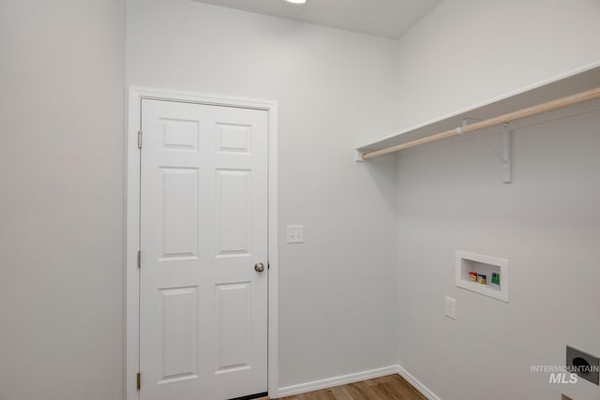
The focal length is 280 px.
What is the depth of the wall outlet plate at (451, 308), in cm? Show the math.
Opposite edges: (450, 297), (451, 318)
True size ≈ 13.7 cm
Apparent size = √((451 − 450)² + (318 − 297)²) = 21 px
Distance from the camera = focal length × true size ÷ apparent size = 280 × 13.7 ÷ 21 = 182.7 cm
